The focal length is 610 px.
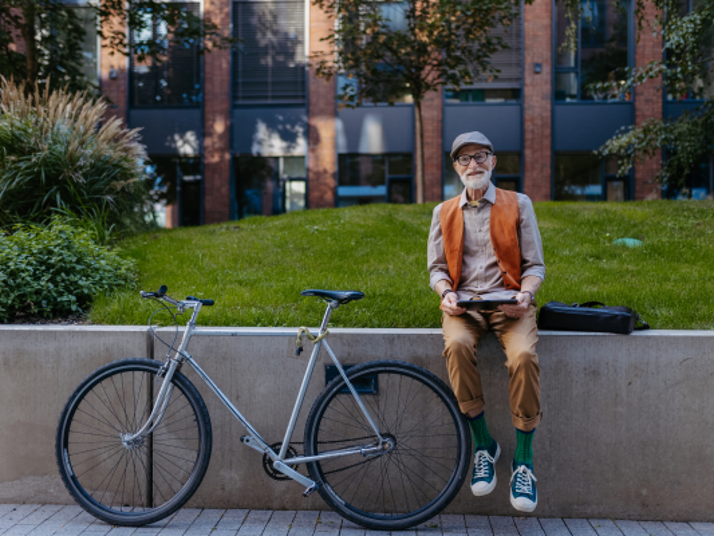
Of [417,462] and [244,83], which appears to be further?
[244,83]

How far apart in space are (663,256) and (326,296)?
4615mm

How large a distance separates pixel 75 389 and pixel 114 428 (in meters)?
0.39

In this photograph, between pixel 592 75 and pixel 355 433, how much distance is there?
18192 mm

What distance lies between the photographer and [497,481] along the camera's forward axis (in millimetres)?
3743

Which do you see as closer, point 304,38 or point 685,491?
point 685,491

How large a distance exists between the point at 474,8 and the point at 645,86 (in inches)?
367

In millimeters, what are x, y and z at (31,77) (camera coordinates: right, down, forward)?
(-6926, -4061, 13116)

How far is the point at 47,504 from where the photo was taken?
3946 millimetres

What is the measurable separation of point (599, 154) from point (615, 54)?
3352 millimetres

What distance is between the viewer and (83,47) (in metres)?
19.6

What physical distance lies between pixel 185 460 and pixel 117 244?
424 cm

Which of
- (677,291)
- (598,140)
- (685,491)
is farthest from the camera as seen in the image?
(598,140)

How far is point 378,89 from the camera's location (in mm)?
13154

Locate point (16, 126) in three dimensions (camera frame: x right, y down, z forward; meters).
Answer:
(-4.08, -1.70, 7.40)

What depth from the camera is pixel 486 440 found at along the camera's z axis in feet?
11.7

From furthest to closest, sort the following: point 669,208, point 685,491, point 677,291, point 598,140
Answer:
point 598,140, point 669,208, point 677,291, point 685,491

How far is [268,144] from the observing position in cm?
1961

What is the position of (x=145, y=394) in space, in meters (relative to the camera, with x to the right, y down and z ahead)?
(-1.33, 0.79, 3.86)

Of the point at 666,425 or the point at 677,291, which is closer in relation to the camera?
the point at 666,425

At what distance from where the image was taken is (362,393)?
12.3 feet

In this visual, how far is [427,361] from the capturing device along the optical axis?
378cm

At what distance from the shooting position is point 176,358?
362 centimetres
